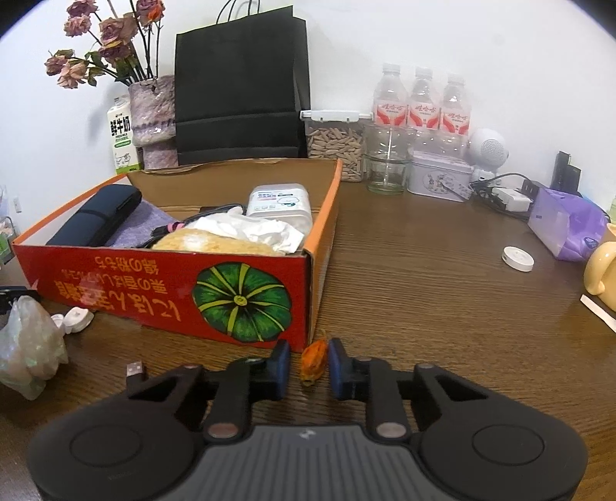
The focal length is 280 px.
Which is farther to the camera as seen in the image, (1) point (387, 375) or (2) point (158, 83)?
(2) point (158, 83)

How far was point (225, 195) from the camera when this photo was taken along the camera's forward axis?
0.360 m

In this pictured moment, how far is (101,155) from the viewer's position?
0.657 metres

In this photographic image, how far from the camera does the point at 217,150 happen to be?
0.481 metres

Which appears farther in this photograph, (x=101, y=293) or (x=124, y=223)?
(x=124, y=223)

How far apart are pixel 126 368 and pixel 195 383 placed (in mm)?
118

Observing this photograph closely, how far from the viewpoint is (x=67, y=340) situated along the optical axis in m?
0.172

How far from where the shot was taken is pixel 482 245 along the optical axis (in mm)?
292

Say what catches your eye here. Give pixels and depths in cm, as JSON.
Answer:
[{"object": "USB plug", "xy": [136, 370], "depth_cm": 15.1}]

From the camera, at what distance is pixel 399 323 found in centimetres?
19.5

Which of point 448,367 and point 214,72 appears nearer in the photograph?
point 448,367

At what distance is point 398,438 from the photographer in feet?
0.171

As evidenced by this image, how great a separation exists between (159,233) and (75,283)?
0.127 metres

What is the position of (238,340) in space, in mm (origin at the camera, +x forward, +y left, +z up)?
(175, 45, -39)

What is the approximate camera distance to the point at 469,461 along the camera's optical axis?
0.040m

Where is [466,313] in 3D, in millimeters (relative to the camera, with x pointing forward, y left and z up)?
(200, -124, -28)

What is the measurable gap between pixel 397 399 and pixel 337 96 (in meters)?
0.573

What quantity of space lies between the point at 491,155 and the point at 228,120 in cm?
48.8
